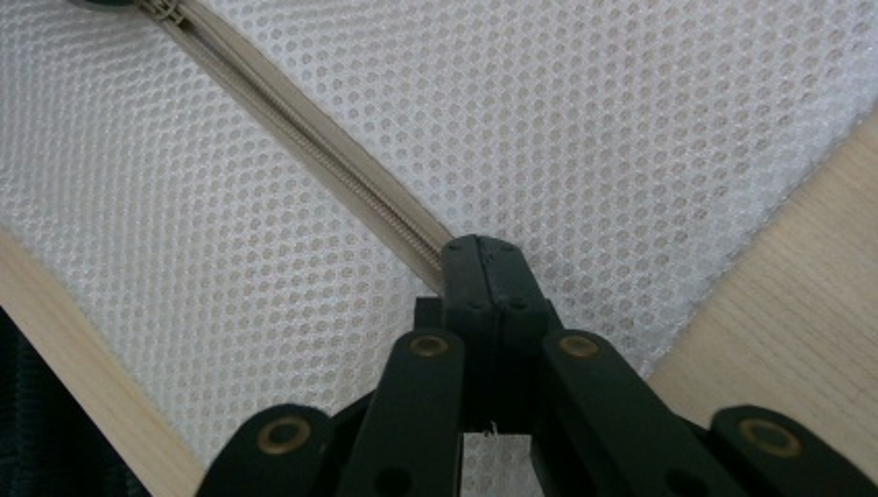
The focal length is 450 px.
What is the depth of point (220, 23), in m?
0.13
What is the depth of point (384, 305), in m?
0.12
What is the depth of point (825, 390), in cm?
9.8
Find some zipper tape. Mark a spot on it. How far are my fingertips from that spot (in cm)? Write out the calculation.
Where the fingertips would meet: at (473, 274), depth ~ 11.2 cm
Zipper tape: at (311, 133), depth ~ 12.3 cm
Ahead = object depth - fingertip depth = 12.3 - 11.2 = 1.1 cm
Right of the fingertips ~ -4.3 cm
Down from the fingertips ~ -3.8 cm
Straight-line distance = sqrt(ahead**2 + right**2 + down**2) = sqrt(1.1**2 + (-4.3)**2 + (-3.8)**2) = 5.8 cm
